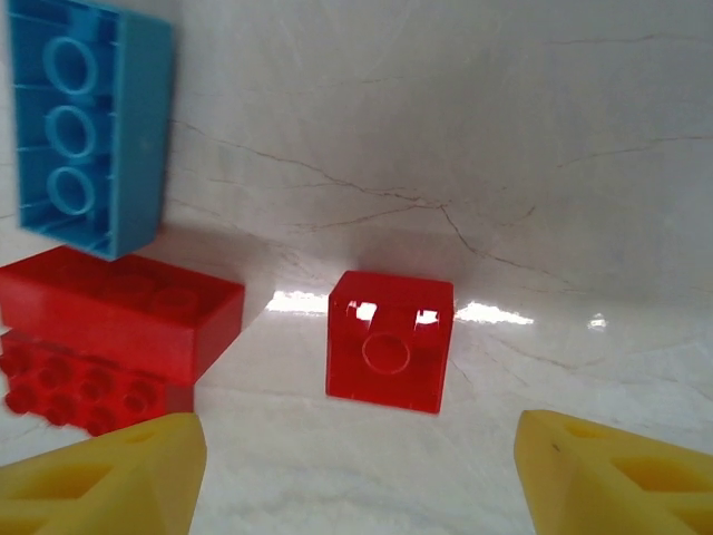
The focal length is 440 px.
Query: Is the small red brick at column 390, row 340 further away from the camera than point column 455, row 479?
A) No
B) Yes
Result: A
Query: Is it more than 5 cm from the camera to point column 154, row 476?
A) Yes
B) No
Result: A
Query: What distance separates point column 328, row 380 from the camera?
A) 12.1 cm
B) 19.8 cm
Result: A
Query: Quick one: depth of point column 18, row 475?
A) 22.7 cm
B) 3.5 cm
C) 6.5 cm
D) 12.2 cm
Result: C
